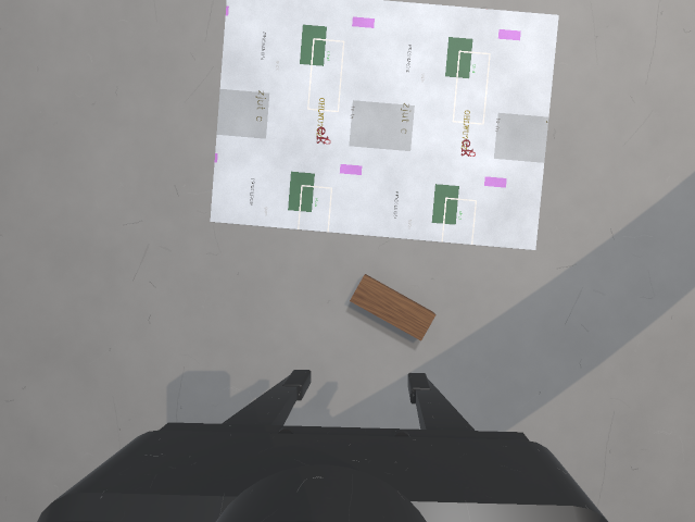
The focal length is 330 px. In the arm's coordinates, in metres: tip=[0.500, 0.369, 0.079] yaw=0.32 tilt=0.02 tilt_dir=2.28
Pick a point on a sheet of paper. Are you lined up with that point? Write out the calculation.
Sheet of paper: at (384, 120)
Where the gripper would land: (371, 321)
Error right in the image: about 0.007 m
Error up in the image: about 0.181 m
Image right, in the arm's axes = (cos(yaw), sin(yaw)) = (cos(0.32), sin(0.32)) = (0.949, 0.315)
Image up, in the arm's axes = (-sin(yaw), cos(yaw)) = (-0.315, 0.949)
Move = error right * image right + error up * image up = 0.007 * (0.949, 0.315) + 0.181 * (-0.315, 0.949) = (-0.050, 0.174) m
Goal = tip + move = (0.500, 0.369) + (-0.050, 0.174) = (0.450, 0.543) m
Length of the move = sqrt((-0.050)^2 + 0.174^2) = 0.181 m
Lined up (within 0.02 m)? 0.181 >= 0.02, so no
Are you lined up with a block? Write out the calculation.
Block: at (392, 307)
Where the gripper would land: (371, 321)
Error right in the image: about 0.019 m
Error up in the image: about 0.015 m
Image right, in the arm's axes = (cos(yaw), sin(yaw)) = (cos(0.32), sin(0.32)) = (0.949, 0.315)
Image up, in the arm's axes = (-sin(yaw), cos(yaw)) = (-0.315, 0.949)
Move = error right * image right + error up * image up = 0.019 * (0.949, 0.315) + 0.015 * (-0.315, 0.949) = (0.013, 0.020) m
Goal = tip + move = (0.500, 0.369) + (0.013, 0.020) = (0.513, 0.389) m
Length of the move = sqrt(0.013^2 + 0.020^2) = 0.024 m
Lined up (within 0.02 m)? 0.024 >= 0.02, so no
